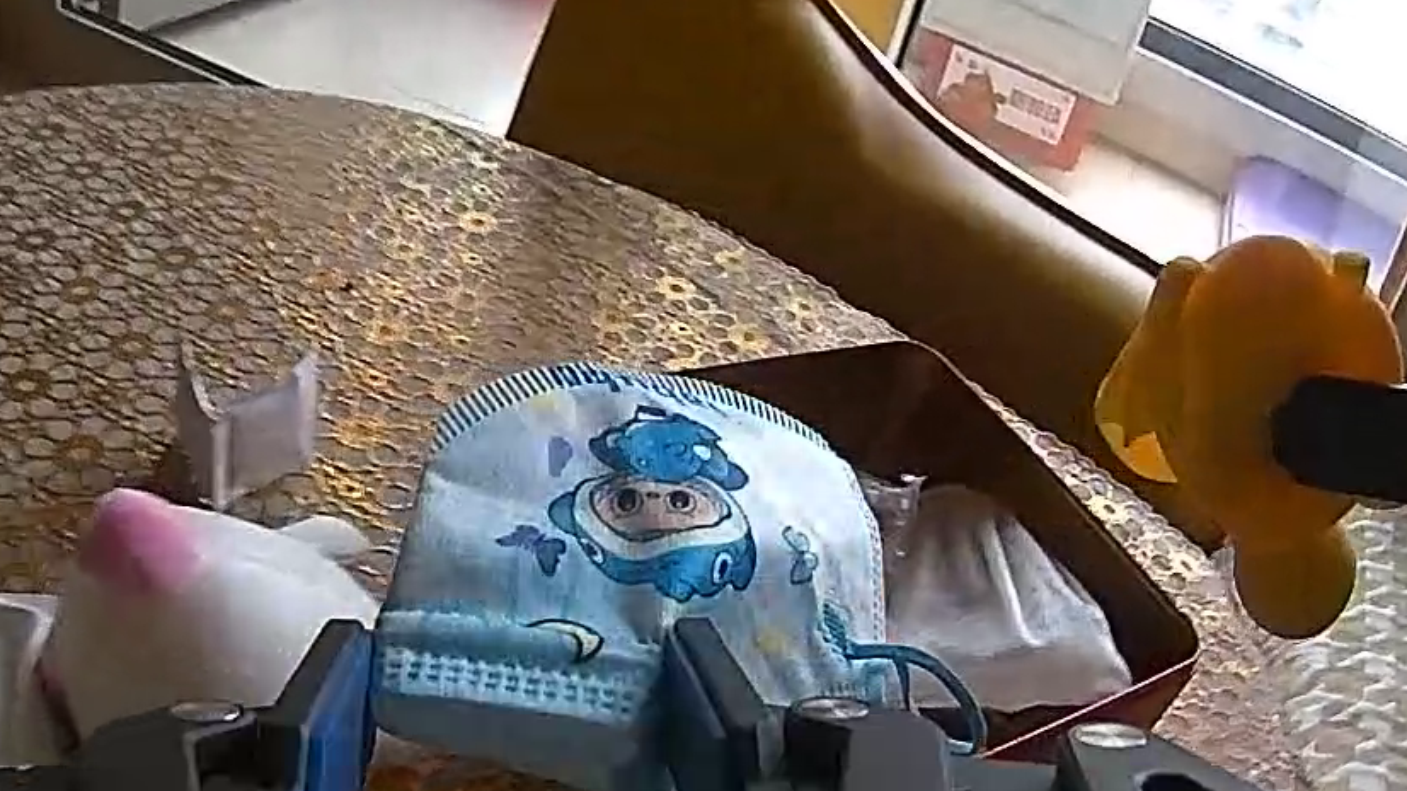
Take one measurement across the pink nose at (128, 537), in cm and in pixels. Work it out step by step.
True size ≈ 2.6 cm
Edges: (90, 521), (198, 568)
Size in the image = √((198 - 90)² + (568 - 521)²) = 118 px
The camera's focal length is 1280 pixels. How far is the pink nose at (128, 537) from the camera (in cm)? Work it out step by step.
Distance = focal length · true size / size in the image = 1280 · 2.6 / 118 = 28.2 cm
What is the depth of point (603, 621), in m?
0.143
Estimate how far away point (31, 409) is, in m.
0.445
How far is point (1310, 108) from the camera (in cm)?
209.0
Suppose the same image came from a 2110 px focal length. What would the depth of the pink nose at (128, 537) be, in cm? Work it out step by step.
Distance = focal length · true size / size in the image = 2110 · 2.6 / 118 = 46.5 cm
